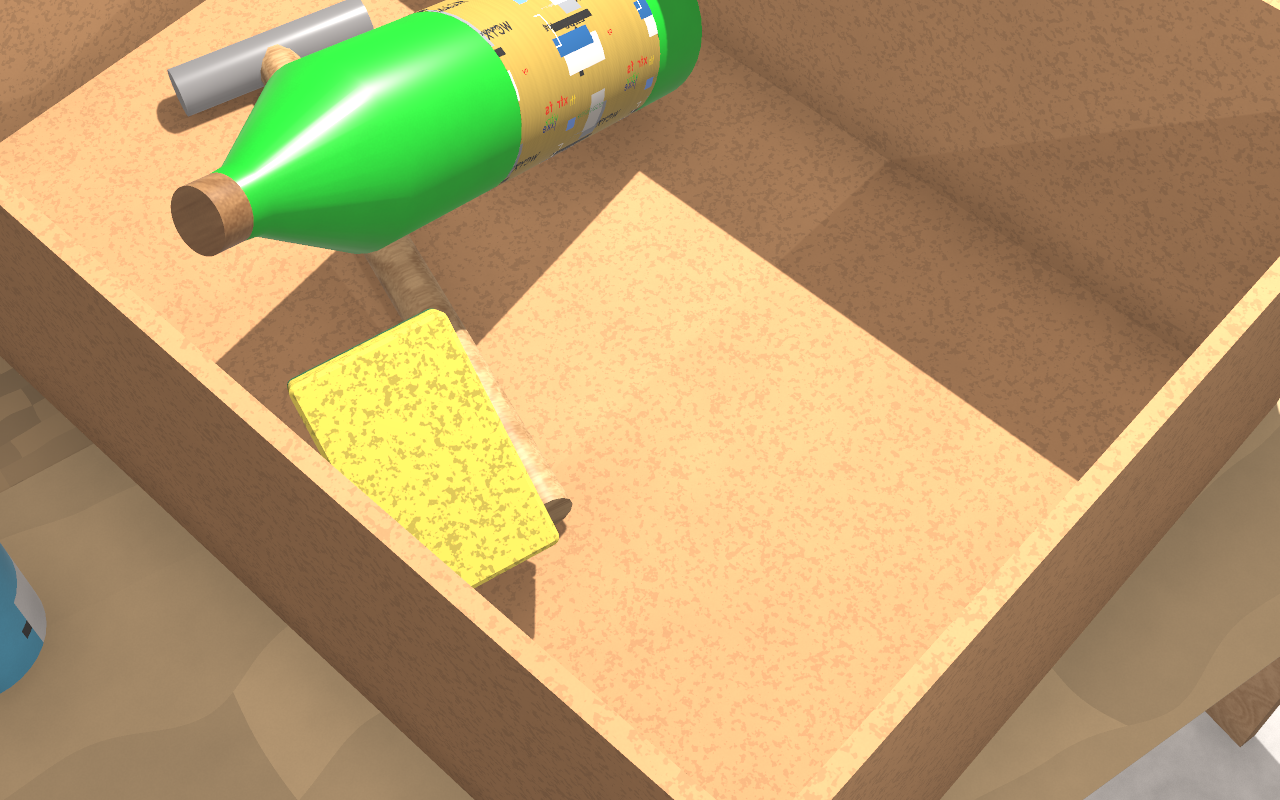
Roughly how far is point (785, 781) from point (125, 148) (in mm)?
487

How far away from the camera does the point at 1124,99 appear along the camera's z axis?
29.55 inches

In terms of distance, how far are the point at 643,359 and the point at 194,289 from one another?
0.231 meters

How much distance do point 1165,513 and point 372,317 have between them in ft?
1.277

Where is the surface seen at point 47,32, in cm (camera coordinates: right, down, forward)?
(-31.1, -19.3, 89.5)

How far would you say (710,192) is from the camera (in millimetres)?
892

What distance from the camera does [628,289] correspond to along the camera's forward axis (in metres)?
0.859

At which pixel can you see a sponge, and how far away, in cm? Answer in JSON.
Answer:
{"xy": [427, 446], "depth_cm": 71.6}

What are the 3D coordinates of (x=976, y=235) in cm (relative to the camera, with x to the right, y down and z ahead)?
(17.3, -8.4, 87.5)

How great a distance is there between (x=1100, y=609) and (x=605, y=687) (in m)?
0.224

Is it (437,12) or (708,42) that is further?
(708,42)

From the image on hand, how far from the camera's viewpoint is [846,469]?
2.633 ft

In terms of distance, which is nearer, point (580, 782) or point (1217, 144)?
point (580, 782)

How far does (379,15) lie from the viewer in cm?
96.2

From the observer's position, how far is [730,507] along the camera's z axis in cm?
79.2

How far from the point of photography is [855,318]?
848mm

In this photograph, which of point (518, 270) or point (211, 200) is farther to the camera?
point (518, 270)

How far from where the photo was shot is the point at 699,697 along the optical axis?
0.743 metres
